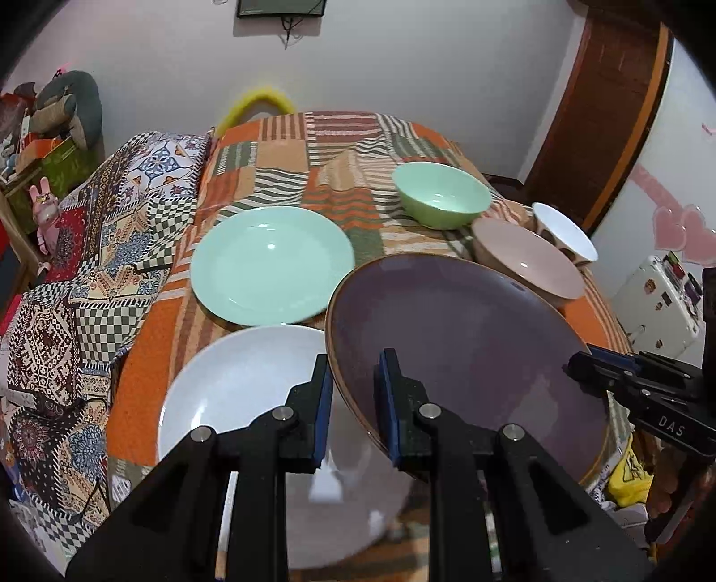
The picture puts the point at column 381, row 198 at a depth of 410 millimeters.
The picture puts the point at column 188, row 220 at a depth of 403 millimeters.
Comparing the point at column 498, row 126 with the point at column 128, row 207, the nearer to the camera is the point at column 128, row 207.
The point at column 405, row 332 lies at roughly 157 millimeters from the camera.
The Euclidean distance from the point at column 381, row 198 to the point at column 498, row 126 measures 1845 millimeters.
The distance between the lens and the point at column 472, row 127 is 1539 millimeters.
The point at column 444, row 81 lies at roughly 1224 millimeters from the camera.
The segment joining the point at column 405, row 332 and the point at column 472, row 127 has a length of 1944 millimeters.
